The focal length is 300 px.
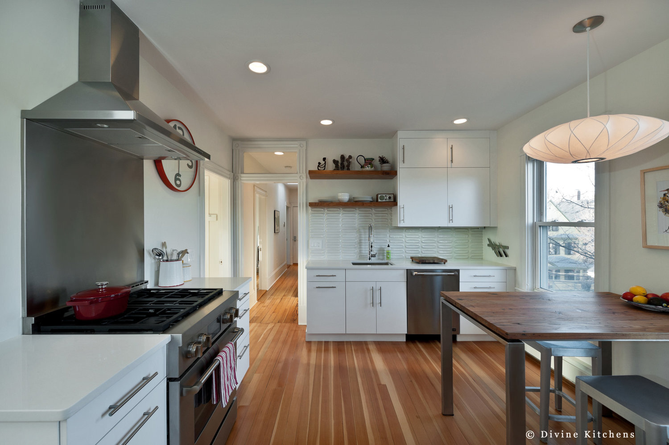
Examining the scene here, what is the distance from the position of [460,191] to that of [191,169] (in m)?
2.97

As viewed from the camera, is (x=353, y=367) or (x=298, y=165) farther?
(x=298, y=165)

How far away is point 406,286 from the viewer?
3.38 m

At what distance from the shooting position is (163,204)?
2.24 meters

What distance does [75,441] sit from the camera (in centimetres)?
75

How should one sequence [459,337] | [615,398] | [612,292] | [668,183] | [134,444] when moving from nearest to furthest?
[134,444], [615,398], [668,183], [612,292], [459,337]

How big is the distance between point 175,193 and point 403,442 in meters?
2.40

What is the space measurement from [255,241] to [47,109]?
4181mm

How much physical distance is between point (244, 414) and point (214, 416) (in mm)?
583

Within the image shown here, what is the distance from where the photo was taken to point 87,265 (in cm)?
155

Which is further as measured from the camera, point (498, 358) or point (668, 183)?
point (498, 358)

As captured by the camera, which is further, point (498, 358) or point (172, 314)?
point (498, 358)

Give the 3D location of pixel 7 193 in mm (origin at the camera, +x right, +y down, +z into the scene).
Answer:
(-1275, -114, 1169)

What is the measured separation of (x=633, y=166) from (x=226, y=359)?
285 centimetres

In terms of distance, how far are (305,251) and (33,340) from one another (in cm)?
296

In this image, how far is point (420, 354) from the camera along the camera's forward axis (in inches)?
122

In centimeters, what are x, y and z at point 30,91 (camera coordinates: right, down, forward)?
(-128, -55, 126)

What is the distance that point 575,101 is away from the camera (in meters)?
2.45

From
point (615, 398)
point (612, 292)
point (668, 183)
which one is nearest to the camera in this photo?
point (615, 398)

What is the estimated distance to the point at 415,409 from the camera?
2.16m

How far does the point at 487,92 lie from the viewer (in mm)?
2549

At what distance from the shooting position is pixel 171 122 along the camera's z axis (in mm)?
2305

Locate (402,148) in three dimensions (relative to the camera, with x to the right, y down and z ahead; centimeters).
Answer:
(82, -90, 365)
